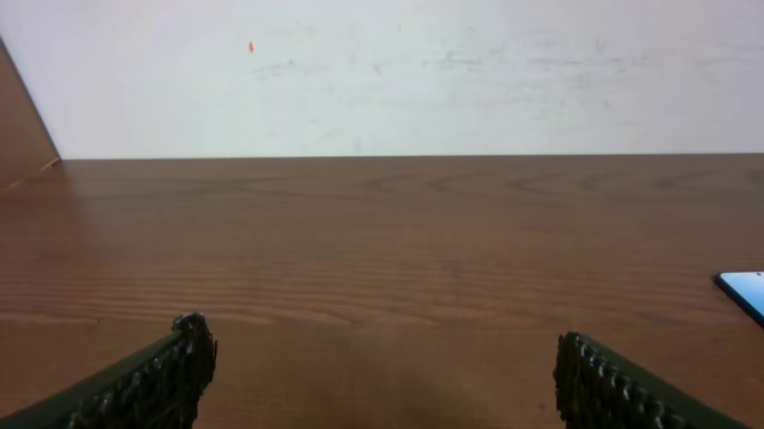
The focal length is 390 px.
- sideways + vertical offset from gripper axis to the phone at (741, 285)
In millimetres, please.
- It's 318 mm to the right and 135 mm down.
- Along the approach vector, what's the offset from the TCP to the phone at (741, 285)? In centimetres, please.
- Approximately 21.0 cm.
